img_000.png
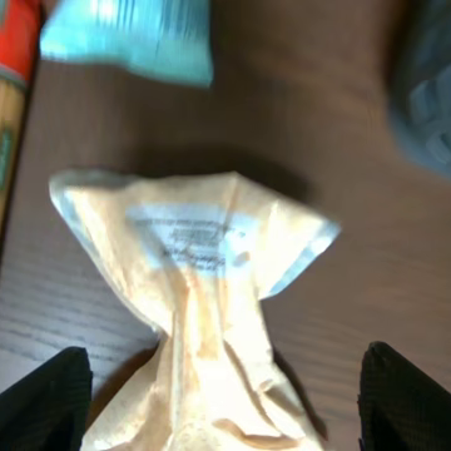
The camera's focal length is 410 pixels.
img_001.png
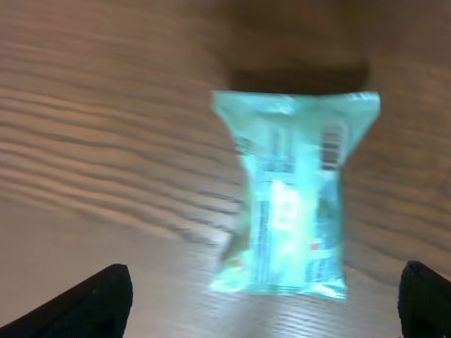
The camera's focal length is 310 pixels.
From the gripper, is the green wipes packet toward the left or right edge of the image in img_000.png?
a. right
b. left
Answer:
b
